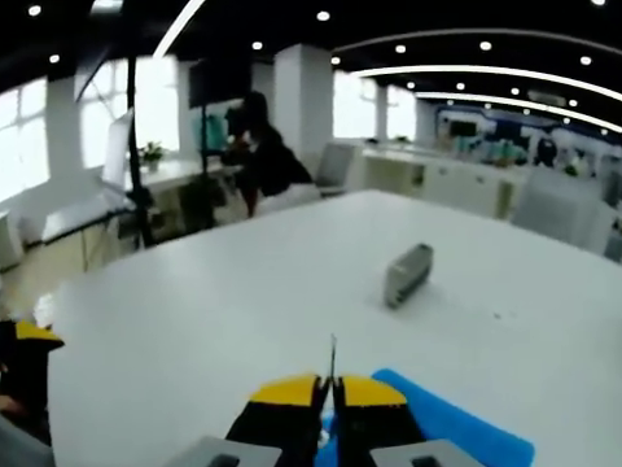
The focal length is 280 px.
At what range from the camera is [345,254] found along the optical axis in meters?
0.578

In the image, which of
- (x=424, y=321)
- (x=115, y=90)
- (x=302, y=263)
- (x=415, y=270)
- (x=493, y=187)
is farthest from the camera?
(x=115, y=90)

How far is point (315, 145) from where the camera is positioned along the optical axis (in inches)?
155.27

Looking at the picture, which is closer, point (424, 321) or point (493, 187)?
point (424, 321)

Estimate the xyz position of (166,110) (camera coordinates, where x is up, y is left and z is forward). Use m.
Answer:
(1.851, 2.205, 3.454)

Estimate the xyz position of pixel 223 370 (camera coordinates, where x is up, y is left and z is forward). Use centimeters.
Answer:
(-16.2, 10.7, 28.9)

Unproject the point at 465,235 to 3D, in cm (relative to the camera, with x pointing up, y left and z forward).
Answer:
(-0.4, -42.1, 66.6)

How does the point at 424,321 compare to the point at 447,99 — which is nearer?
the point at 424,321

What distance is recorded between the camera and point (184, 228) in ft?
8.973

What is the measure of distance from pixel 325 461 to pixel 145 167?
3036 mm

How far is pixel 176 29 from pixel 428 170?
3.305 metres

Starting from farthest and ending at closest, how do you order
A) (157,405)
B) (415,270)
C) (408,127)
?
(408,127), (415,270), (157,405)

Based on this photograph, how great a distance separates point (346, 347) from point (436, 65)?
4651mm

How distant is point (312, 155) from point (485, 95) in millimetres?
3721

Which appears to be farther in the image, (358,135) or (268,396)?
(358,135)

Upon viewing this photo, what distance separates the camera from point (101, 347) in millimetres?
295

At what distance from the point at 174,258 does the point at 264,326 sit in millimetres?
332

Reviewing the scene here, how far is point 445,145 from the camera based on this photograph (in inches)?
172.44

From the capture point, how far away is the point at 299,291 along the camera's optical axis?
45.5 cm

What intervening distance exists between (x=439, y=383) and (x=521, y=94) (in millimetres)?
5738

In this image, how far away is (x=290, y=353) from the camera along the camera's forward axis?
1.046ft

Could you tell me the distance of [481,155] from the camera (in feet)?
13.183

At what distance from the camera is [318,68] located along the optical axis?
11.331ft
